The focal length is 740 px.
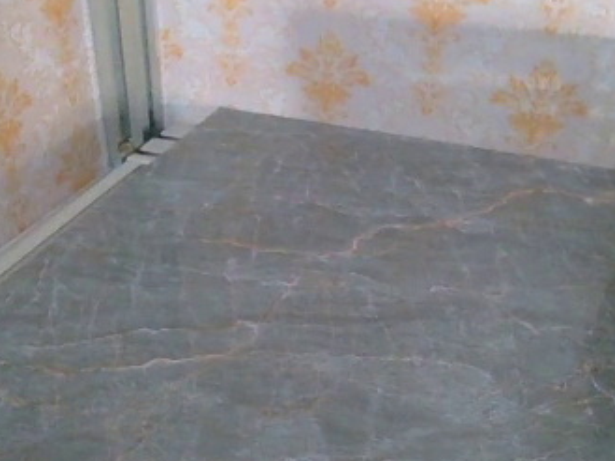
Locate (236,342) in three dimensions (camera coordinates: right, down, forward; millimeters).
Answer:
(-30, 47, 310)

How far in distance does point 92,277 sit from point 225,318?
72 mm

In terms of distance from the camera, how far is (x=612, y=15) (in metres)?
0.44

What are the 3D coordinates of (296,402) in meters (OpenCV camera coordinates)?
(-0.004, 0.066, 0.279)

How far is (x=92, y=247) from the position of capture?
37.4 cm

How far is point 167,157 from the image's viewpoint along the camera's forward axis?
0.47 metres

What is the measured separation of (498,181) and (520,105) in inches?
2.49

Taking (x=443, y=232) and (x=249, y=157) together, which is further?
(x=249, y=157)

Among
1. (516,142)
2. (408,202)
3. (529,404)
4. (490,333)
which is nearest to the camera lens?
(529,404)

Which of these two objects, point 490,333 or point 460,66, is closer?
point 490,333

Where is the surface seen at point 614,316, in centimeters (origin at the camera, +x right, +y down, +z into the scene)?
(14.1, 4.0, 33.1)

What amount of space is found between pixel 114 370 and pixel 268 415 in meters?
0.07

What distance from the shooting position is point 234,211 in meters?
0.41

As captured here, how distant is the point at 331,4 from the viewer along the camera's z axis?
0.49m

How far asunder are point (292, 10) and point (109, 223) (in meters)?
0.20

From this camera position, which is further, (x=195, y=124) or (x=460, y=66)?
(x=195, y=124)

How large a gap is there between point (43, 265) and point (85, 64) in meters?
0.21

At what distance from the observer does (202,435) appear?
263mm

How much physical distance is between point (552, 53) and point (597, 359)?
230 millimetres

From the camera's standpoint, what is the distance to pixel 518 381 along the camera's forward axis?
29.1cm

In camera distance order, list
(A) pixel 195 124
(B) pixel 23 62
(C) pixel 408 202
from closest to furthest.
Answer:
1. (C) pixel 408 202
2. (B) pixel 23 62
3. (A) pixel 195 124

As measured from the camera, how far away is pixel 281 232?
39.0cm

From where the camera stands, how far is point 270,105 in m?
0.54
